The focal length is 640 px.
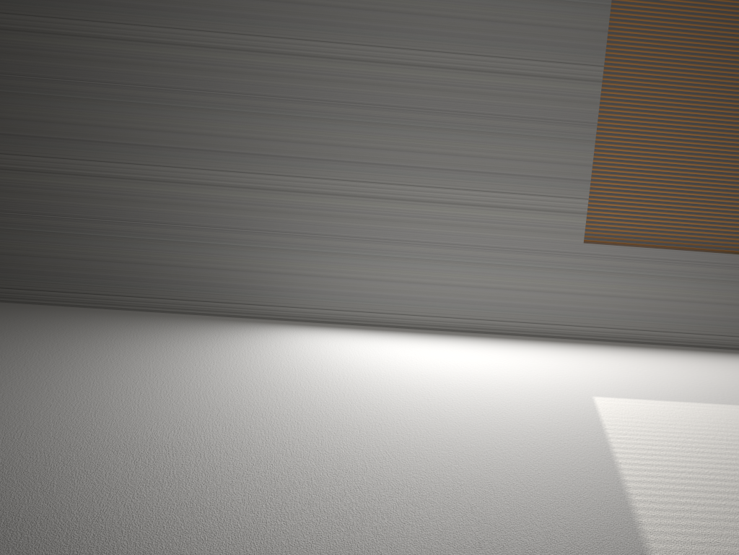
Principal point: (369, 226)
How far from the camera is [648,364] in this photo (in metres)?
3.91

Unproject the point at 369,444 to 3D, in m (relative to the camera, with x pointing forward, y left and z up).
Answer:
(2.53, 0.00, -0.86)

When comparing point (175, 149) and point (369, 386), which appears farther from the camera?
point (175, 149)

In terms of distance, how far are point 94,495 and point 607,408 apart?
91.0 inches

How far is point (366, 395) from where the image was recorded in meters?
3.04

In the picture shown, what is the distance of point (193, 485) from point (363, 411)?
0.91 meters

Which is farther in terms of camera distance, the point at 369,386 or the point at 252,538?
the point at 369,386

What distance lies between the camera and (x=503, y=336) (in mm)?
4301

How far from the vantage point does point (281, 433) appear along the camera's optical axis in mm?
2558

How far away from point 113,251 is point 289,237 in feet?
3.74

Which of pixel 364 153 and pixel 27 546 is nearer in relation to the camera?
pixel 27 546

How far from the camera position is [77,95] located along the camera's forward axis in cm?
404

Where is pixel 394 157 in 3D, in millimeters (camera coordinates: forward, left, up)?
(4171, -163, 452)

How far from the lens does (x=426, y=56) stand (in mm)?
4108

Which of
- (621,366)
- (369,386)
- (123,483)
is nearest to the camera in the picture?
(123,483)

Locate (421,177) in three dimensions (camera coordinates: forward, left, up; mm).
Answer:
(4193, -339, 322)

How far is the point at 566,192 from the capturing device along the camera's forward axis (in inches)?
167

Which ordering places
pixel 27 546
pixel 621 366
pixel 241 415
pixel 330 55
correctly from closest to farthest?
1. pixel 27 546
2. pixel 241 415
3. pixel 621 366
4. pixel 330 55

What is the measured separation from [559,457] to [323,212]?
7.22ft

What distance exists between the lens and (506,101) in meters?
4.16

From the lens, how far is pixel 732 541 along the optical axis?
2041mm

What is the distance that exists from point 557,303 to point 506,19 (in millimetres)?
1912

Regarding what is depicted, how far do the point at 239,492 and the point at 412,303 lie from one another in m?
2.32
